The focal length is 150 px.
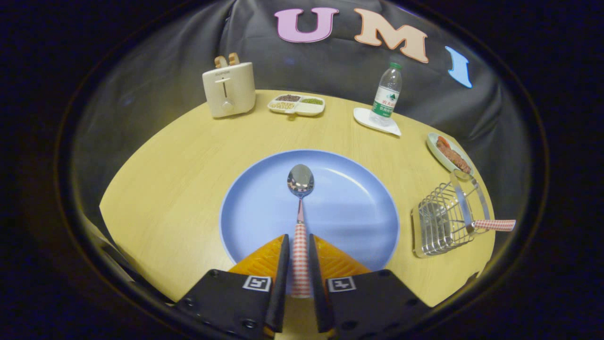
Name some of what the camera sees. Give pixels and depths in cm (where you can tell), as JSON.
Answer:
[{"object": "fork", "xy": [490, 225]}, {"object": "toaster", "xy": [229, 89], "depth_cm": 28.9}, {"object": "blue plate", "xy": [349, 208], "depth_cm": 19.6}, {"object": "wire cutlery holder", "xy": [441, 222]}, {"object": "water bottle", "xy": [388, 94]}]

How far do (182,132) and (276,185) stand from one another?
35.8 centimetres

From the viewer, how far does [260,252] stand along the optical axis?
109 millimetres

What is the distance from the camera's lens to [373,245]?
154mm

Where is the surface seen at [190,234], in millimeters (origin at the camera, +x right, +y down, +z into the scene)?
(-156, 92, 153)

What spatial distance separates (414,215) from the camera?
0.194 metres

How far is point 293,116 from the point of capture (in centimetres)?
37.3

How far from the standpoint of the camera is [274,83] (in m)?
0.606

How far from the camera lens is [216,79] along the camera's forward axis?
250mm

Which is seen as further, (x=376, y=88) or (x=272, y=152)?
(x=376, y=88)

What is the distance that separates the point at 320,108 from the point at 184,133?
0.390 meters

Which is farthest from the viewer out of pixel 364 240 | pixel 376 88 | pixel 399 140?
pixel 376 88

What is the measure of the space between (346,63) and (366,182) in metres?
0.606

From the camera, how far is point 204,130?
31.9 cm

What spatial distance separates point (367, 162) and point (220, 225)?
0.267 m

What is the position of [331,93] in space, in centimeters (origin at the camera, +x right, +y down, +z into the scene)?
(12.0, -42.8, 60.0)

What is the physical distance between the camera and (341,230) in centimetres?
17.5

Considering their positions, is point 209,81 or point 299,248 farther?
point 209,81
